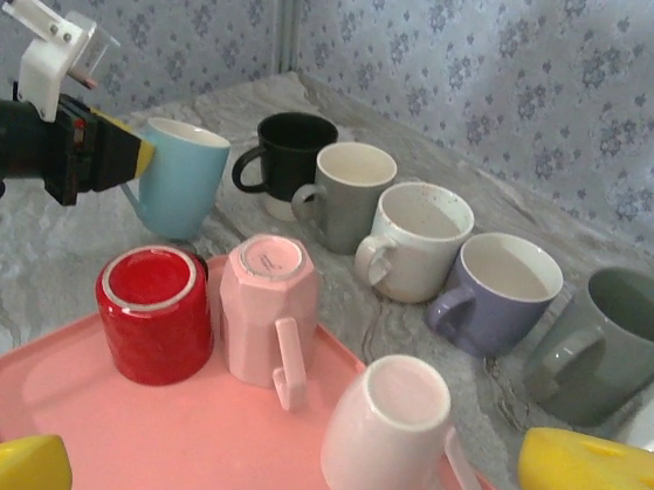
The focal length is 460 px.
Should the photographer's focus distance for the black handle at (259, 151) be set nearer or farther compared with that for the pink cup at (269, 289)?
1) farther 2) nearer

1

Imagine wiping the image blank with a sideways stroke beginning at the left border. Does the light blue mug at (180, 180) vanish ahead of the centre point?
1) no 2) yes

2

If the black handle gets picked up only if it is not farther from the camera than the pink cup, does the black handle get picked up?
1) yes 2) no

2

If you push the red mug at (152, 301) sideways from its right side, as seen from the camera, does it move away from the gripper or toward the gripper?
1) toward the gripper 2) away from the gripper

2

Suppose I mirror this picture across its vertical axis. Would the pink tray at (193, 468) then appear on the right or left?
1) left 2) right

2

